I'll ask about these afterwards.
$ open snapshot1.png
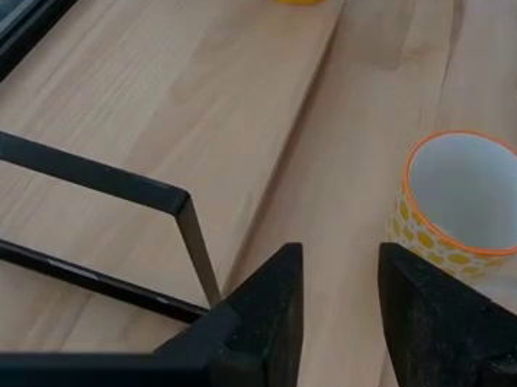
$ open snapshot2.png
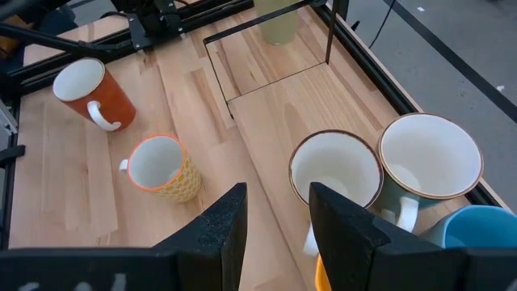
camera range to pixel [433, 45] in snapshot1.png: 48.1 cm
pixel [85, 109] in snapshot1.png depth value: 37.1 cm
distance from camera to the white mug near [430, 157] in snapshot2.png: 26.3 cm
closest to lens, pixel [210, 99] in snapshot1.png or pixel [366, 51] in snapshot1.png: Pixel [210, 99] in snapshot1.png
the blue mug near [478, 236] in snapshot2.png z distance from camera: 29.0 cm
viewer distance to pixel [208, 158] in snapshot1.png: 34.8 cm
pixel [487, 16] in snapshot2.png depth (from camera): 164.9 cm
